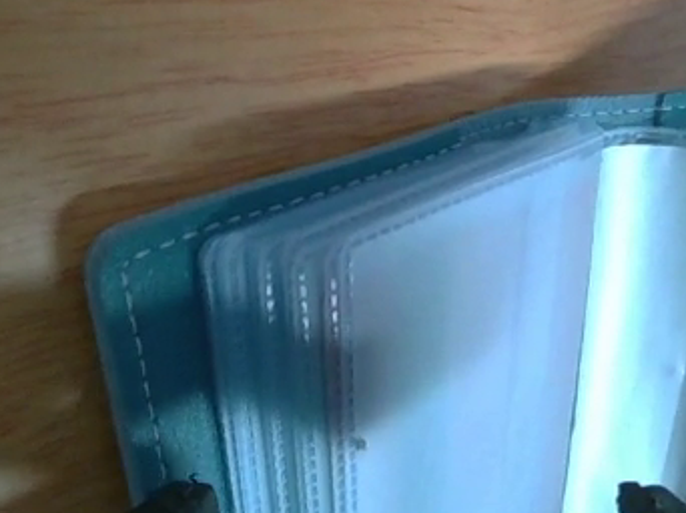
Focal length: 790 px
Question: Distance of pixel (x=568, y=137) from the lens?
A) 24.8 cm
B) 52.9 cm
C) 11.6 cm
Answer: C

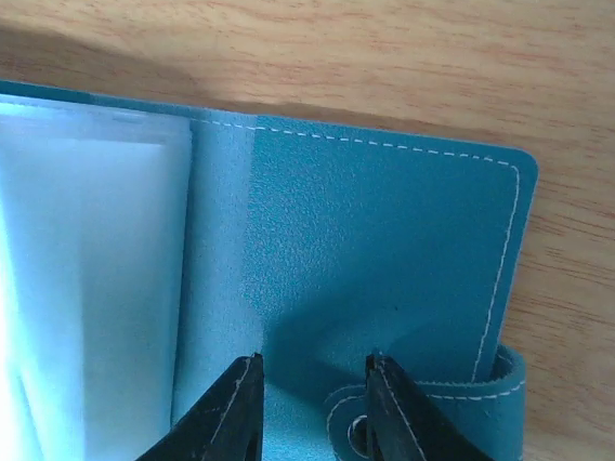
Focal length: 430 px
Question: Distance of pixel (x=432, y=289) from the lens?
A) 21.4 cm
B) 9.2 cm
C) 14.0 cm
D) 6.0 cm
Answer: B

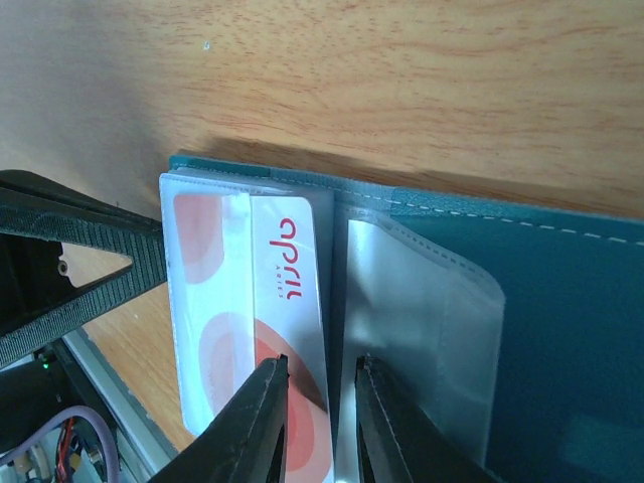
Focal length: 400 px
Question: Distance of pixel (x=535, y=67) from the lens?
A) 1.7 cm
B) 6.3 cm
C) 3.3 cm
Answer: B

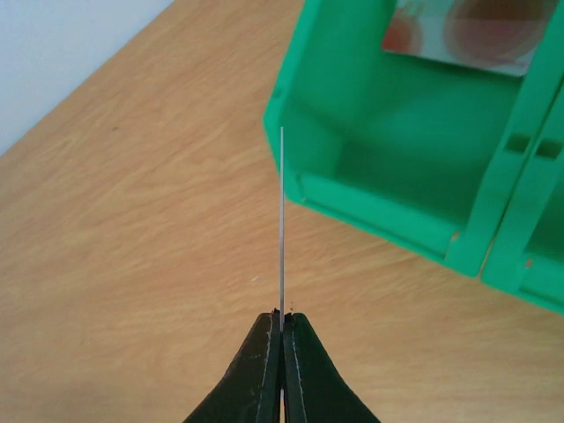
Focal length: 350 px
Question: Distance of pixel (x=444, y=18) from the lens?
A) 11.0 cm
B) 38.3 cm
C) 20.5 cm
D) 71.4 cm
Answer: C

